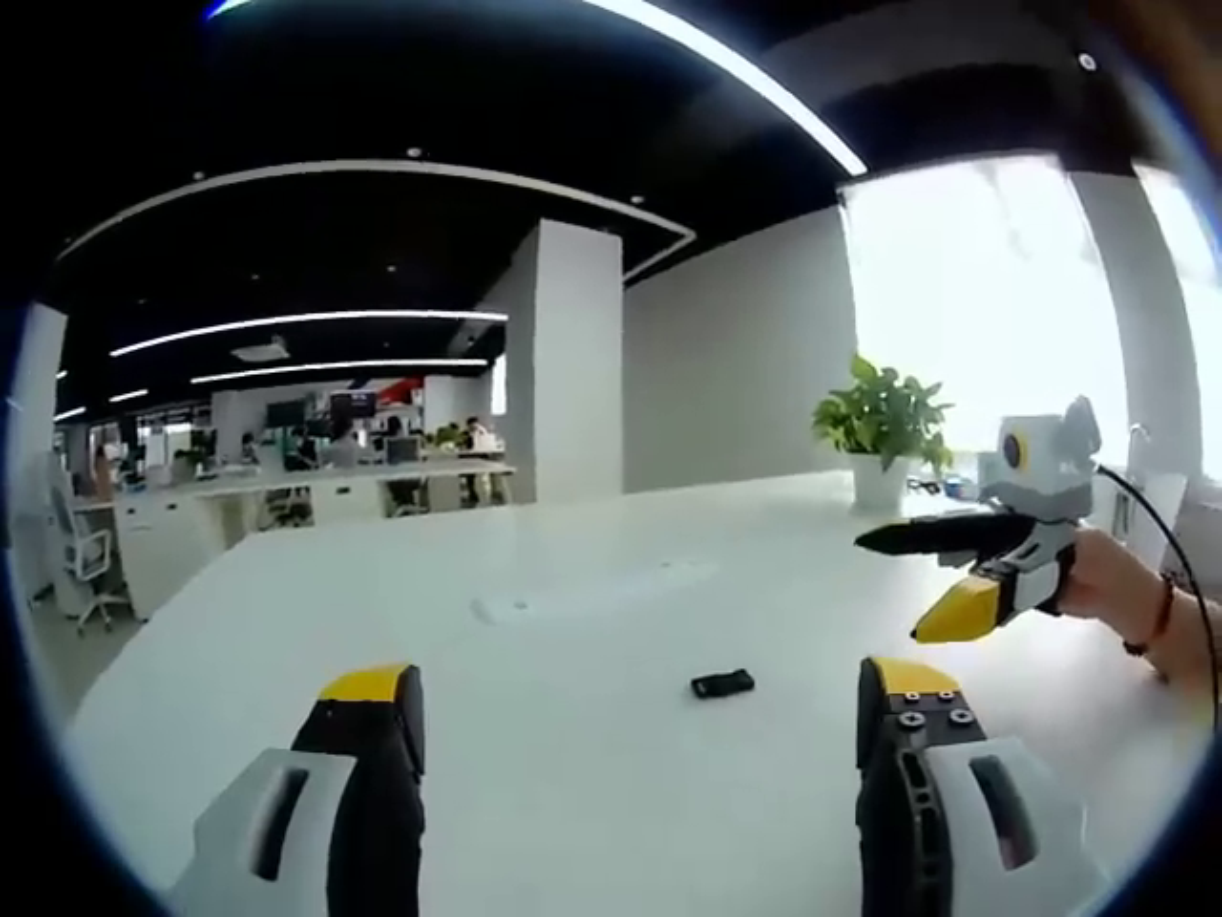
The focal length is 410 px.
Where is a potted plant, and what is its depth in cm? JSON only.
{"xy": [884, 421], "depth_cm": 75.1}
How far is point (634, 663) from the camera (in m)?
0.273
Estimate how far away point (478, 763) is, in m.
0.162
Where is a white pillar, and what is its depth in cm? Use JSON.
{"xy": [562, 285], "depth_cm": 269.3}
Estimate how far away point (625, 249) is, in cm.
335.5
